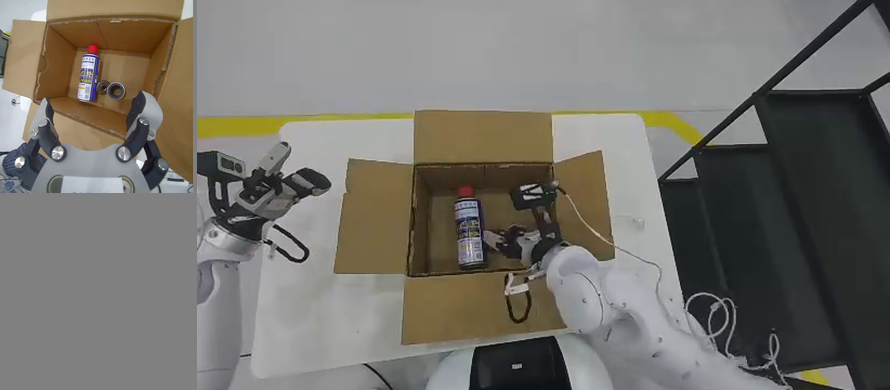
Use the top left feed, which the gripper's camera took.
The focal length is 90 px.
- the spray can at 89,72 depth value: 0.279 metres
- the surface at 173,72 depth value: 0.133 metres
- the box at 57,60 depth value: 0.288 metres
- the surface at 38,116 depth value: 0.089 metres
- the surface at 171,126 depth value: 0.126 metres
